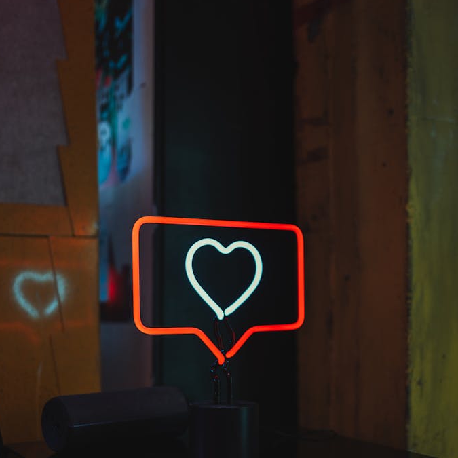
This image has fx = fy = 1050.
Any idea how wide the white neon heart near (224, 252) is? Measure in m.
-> 0.1 m.
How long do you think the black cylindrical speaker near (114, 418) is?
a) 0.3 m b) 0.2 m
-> b
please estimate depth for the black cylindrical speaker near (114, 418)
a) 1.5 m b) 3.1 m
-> a
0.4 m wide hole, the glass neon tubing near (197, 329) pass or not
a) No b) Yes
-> b
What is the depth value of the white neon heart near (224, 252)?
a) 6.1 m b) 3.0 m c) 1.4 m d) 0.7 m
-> c
